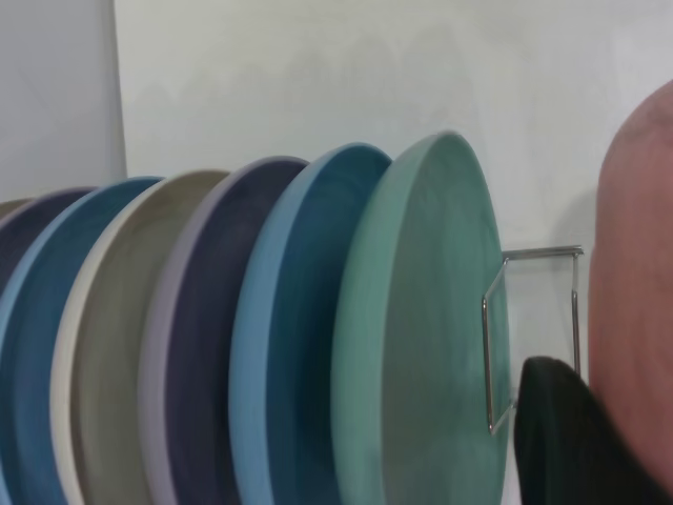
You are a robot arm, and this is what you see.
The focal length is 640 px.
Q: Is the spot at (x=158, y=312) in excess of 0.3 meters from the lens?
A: no
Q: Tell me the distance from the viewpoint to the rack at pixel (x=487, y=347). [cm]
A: around 33.0 centimeters
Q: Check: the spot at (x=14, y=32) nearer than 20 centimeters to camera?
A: no
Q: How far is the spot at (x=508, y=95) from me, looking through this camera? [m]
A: around 0.372 meters
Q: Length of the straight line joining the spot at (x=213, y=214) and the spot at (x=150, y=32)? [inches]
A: around 10.8 inches
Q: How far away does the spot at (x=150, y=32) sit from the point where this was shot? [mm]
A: around 452 millimeters
